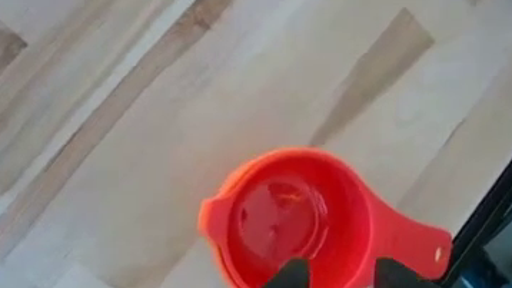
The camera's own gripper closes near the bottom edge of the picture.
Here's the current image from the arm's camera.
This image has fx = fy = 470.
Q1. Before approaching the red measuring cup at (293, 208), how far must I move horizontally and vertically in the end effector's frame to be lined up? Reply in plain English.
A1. Move the gripper 1.7 centimeters to the left and 4.3 centimeters down.

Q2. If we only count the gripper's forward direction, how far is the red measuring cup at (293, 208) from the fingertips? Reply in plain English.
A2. Estimated 16.0 centimeters.

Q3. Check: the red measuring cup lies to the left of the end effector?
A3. Yes.

